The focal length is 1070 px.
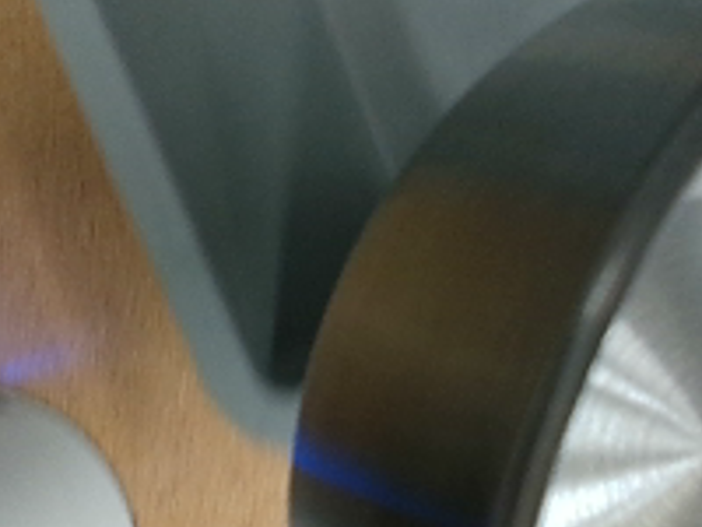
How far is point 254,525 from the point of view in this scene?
46.2 centimetres

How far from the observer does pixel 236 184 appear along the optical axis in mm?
277

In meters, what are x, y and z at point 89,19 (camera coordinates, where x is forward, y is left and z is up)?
(0.256, 0.061, 0.057)

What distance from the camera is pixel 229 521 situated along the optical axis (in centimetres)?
46.7

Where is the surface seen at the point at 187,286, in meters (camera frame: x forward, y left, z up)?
(0.258, 0.039, -0.005)

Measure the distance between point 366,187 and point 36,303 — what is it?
0.21 meters

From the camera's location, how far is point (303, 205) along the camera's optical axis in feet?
0.99

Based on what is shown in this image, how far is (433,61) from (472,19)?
1.8 cm

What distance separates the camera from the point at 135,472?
483mm

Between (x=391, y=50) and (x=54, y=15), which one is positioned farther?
(x=391, y=50)

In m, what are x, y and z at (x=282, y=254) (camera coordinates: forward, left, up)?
(0.284, 0.018, 0.002)

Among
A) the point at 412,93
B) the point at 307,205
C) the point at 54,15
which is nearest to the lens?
the point at 54,15

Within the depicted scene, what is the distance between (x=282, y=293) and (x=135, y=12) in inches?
3.09

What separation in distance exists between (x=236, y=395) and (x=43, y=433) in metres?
0.25

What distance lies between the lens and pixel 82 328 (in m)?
0.48

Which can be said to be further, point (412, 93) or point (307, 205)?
point (412, 93)

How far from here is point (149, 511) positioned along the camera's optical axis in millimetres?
483

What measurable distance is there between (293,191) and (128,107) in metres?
0.06

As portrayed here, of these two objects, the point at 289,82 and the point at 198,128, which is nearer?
the point at 198,128

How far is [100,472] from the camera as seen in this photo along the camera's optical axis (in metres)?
0.48

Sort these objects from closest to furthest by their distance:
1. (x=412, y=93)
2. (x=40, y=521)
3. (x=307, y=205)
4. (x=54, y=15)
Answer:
(x=54, y=15)
(x=307, y=205)
(x=412, y=93)
(x=40, y=521)

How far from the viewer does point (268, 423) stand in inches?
10.09
